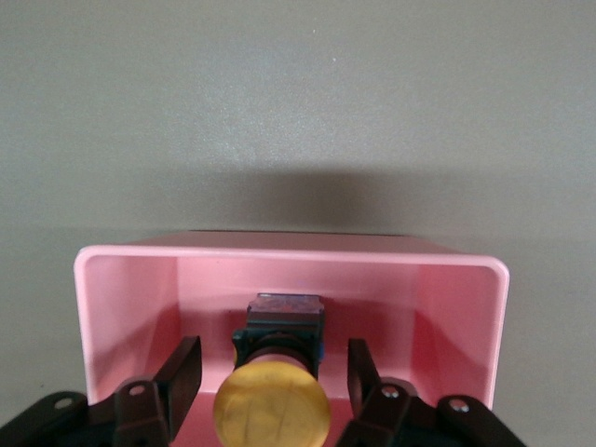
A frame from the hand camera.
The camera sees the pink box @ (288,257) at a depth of 5 inches.
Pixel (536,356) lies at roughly 8 inches from the camera.
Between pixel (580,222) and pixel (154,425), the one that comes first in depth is pixel (154,425).
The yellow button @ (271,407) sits 4 inches from the camera.
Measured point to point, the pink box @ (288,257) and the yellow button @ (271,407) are 2 inches apart.
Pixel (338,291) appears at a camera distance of 7 inches.
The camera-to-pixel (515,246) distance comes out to 7 inches.
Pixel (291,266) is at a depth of 7 inches.
